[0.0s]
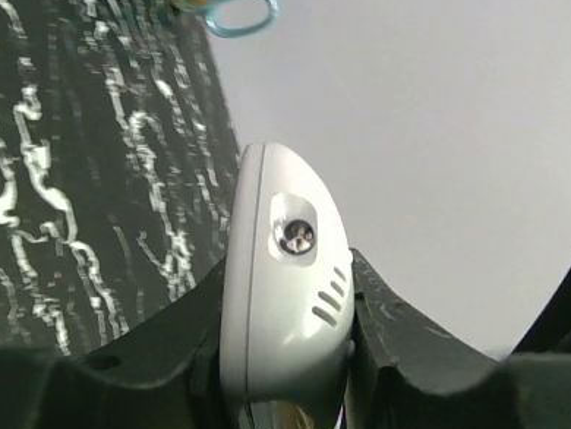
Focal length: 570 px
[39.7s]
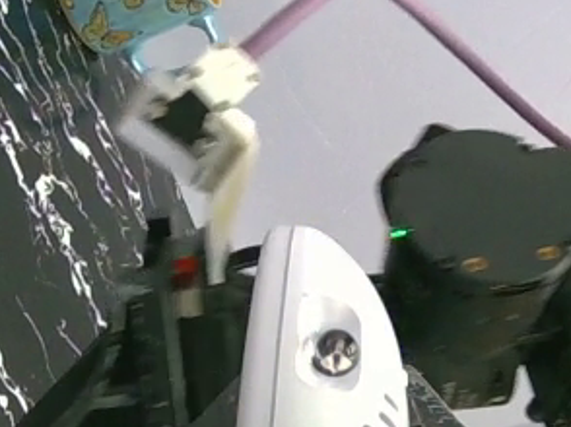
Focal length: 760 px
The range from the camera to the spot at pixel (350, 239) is 0.811 metres.
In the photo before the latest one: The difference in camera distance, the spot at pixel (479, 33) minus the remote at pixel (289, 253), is 0.622 metres.
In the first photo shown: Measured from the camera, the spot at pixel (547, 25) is 0.688 metres away.
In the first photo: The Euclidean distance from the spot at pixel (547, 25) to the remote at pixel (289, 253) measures 0.728 metres.
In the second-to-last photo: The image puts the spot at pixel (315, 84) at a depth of 0.763 metres.
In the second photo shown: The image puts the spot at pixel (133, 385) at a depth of 0.248 metres.
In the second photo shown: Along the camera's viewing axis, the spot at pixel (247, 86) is 0.250 metres out.
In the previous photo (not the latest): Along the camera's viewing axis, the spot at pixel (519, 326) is 0.800 metres out.
